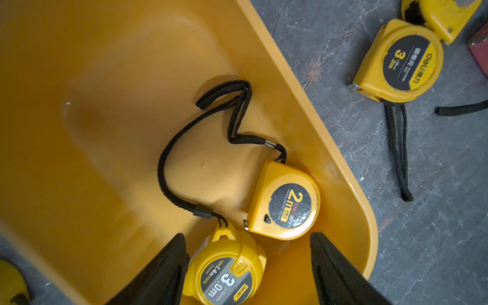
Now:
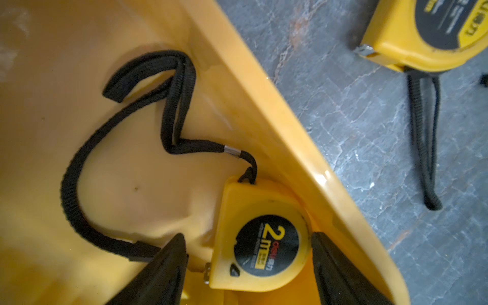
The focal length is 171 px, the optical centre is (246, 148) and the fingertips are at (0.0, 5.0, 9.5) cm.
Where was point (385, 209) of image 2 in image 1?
[372, 199]
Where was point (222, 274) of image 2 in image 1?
[259, 220]
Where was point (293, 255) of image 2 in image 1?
[306, 215]
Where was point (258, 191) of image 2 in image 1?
[287, 168]
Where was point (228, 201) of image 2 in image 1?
[268, 172]
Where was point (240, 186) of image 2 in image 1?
[276, 163]
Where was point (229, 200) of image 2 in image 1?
[268, 172]
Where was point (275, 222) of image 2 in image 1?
[297, 189]
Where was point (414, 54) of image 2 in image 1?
[384, 91]
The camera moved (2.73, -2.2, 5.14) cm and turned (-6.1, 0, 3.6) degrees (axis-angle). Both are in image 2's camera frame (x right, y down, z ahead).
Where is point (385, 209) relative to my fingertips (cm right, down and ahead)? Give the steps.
Match in image 1: (372, 199)
Lens distortion: small
Without the rotation = (372, 199) rotated by (6.1, 0, -3.6) degrees = (371, 172)
Shift in y = 172 - 209 = -37 px
Pixels from centre = 172 - 148 = 24 px
Depth = (focal length * move down - pixels from centre * move ahead) / shift = (171 * (-2.2) - 24 * 5.14) / (-37) = (-376.2 - 123.36) / (-37) = -499.56 / (-37) = 13.5 cm
Right of the camera ~ 11.0 cm
Down from the camera ~ 4.6 cm
Offset = (right, down, depth) - fingertips = (11.0, 4.6, 13.5) - (0.0, 5.0, 9.5) = (11.0, -0.4, 4.0) cm
Would closing now pinch that exact spot? no
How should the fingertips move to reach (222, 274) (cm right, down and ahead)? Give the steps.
Match in image 1: (259, 220)
Lens distortion: small
Without the rotation = (259, 220) rotated by (6.1, 0, -3.6) degrees = (262, 199)
Shift in y = 199 - 274 = -75 px
Pixels from centre = 199 - 148 = 51 px
Depth = (focal length * move down - pixels from centre * move ahead) / shift = (171 * (-2.2) - 51 * 5.14) / (-75) = (-376.2 - 262.14) / (-75) = -638.34 / (-75) = 8.5 cm
Right of the camera ~ -1.2 cm
Down from the camera ~ 5.9 cm
Offset = (right, down, depth) - fingertips = (-1.2, 5.9, 8.5) - (0.0, 5.0, 9.5) = (-1.2, 0.9, -1.0) cm
Would closing now pinch that exact spot? yes
